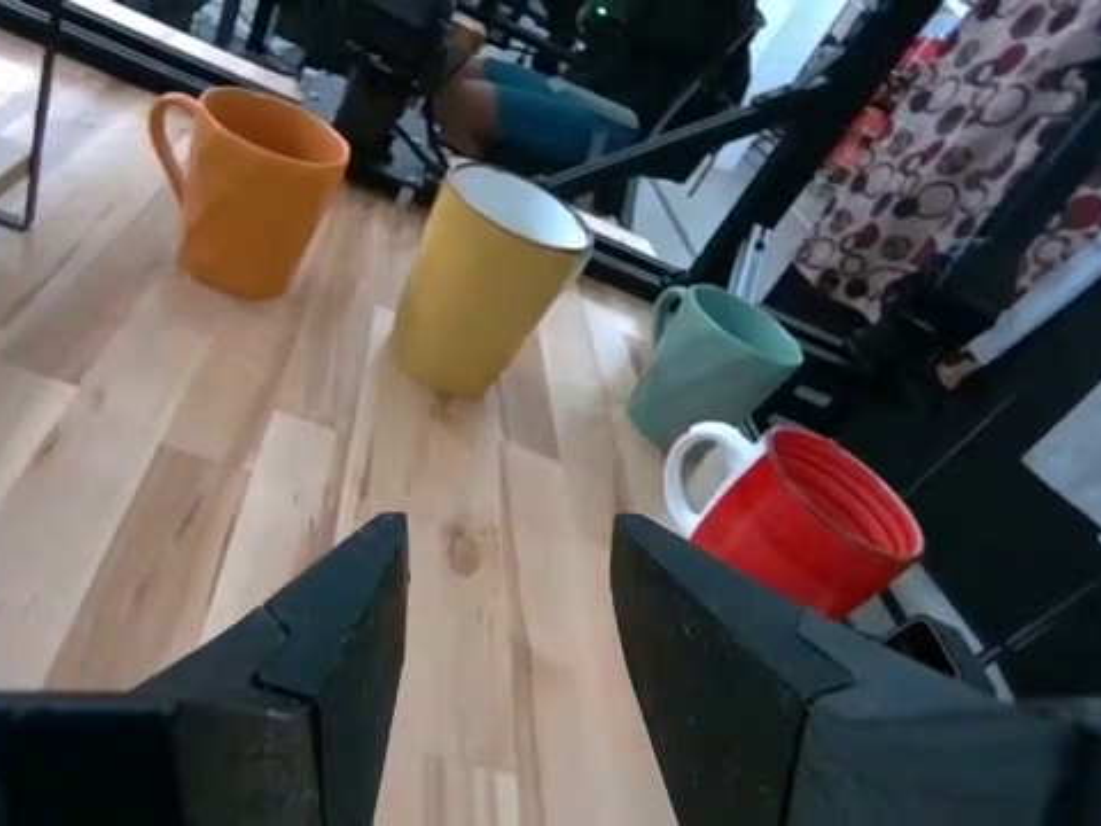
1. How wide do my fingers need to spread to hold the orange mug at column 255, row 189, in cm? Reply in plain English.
Roughly 11.7 cm.
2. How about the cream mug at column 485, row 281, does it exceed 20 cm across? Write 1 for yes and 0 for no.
0
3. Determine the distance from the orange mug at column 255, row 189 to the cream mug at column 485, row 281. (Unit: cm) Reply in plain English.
They're about 13.6 cm apart.
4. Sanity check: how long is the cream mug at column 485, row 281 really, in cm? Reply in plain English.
About 14.1 cm.
